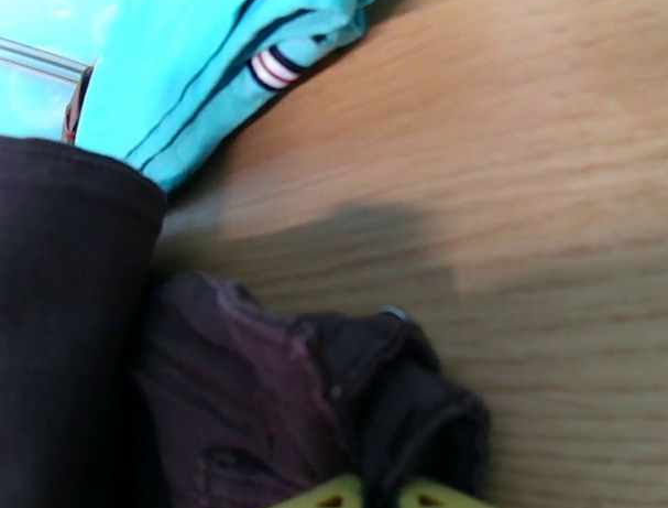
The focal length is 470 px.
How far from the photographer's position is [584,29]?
0.294 ft

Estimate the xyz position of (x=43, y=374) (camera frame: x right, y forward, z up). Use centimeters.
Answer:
(-8.0, 10.2, -3.1)

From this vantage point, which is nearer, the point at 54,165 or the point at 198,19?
the point at 54,165

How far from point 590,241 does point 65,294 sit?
0.425 ft

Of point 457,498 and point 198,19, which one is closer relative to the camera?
point 457,498

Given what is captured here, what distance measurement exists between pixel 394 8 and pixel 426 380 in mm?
117

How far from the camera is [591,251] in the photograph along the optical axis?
84mm

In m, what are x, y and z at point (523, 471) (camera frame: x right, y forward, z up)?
(0.040, 0.086, -0.047)

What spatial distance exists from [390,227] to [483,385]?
1.91 inches

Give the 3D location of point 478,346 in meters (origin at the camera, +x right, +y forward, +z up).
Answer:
(0.032, 0.100, -0.021)

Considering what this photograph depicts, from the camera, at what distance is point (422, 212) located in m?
0.117

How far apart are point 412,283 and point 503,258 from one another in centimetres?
2.5

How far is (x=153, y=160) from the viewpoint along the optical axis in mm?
214

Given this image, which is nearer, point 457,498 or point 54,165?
point 457,498

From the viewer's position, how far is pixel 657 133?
7.5 cm

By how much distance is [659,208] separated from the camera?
0.243 ft

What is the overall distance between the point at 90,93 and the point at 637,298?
16.96 inches

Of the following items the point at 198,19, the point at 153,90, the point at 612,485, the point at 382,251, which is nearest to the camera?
the point at 612,485

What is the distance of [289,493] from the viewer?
9.6 cm

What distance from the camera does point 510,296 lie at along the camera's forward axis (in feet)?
0.315

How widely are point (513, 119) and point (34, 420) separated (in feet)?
0.480

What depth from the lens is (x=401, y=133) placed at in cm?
12.6

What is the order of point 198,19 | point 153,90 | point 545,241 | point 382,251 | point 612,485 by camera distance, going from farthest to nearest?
point 153,90, point 198,19, point 382,251, point 545,241, point 612,485
